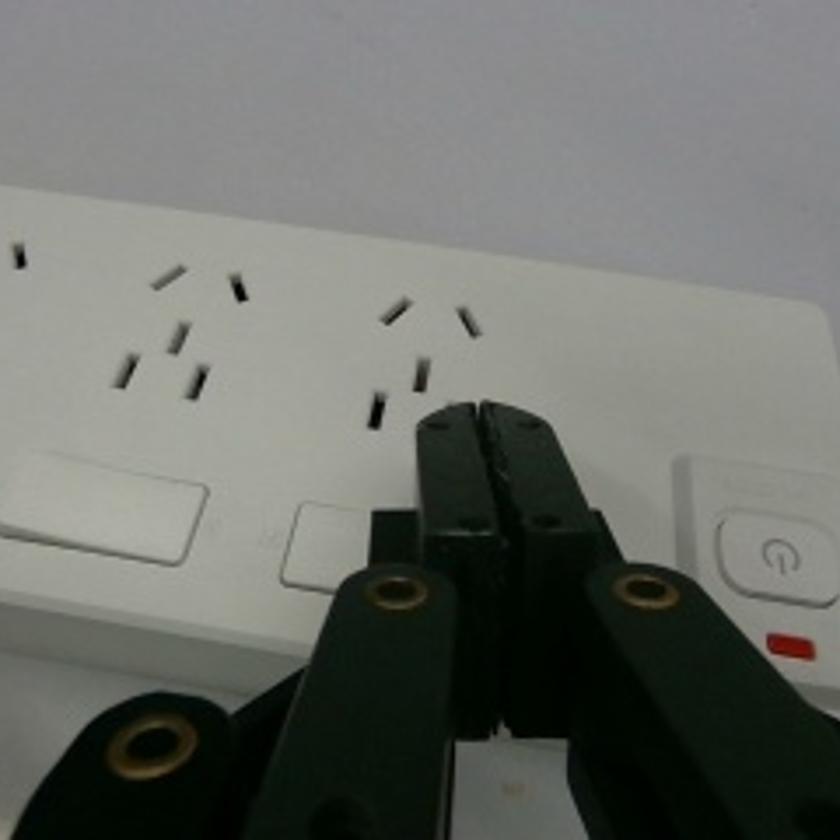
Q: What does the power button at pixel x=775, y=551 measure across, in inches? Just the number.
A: 0.7
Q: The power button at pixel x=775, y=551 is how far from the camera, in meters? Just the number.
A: 0.114
